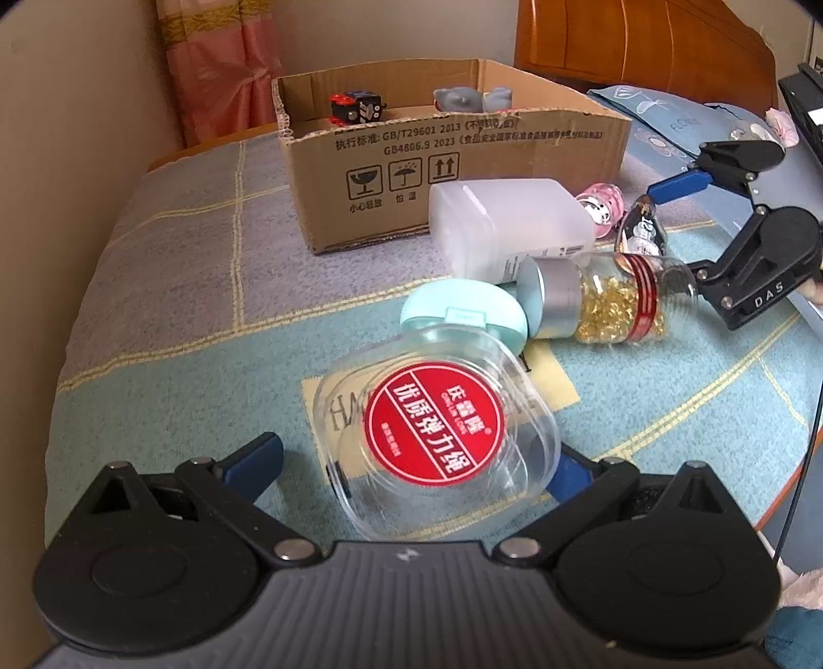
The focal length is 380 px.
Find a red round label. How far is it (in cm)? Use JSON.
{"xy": [435, 423], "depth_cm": 11.8}
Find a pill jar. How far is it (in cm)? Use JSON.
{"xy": [592, 298], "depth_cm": 16.1}
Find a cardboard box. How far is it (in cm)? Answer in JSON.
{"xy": [361, 182], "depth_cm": 19.7}
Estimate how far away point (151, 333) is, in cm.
19.0
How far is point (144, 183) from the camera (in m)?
0.32
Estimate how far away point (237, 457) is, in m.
0.10
